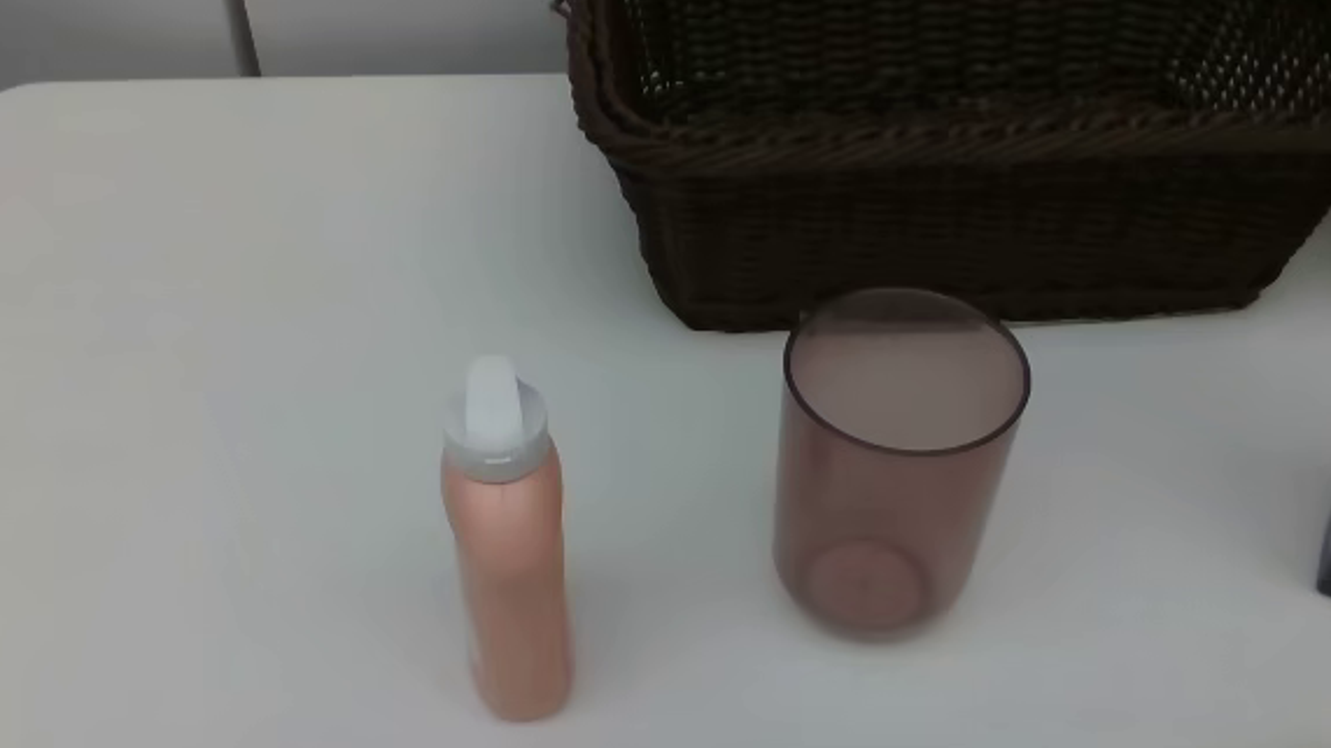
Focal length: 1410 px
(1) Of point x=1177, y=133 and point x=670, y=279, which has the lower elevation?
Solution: point x=670, y=279
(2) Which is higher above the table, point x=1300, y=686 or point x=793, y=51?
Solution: point x=793, y=51
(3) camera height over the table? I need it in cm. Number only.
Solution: 37.9
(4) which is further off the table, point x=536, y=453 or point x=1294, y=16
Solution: point x=536, y=453
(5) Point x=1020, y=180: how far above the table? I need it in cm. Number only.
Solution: 8.4
